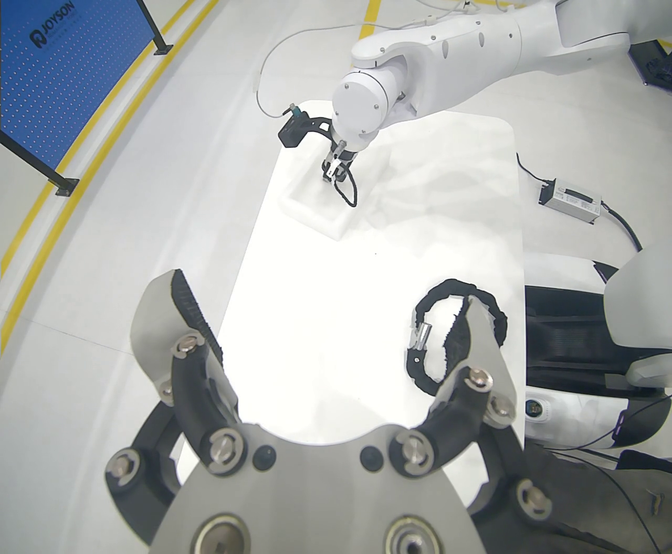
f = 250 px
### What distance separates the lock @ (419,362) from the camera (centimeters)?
About 44.8 centimeters.

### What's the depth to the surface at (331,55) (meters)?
Somewhere near 1.785 meters.

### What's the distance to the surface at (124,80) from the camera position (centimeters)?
Roughly 188.5 centimeters from the viewpoint.

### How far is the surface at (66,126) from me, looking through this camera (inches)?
Looks like 59.1 inches.

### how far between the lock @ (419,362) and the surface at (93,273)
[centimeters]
Around 167.4 centimeters.

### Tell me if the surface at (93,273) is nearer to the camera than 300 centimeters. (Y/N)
Y

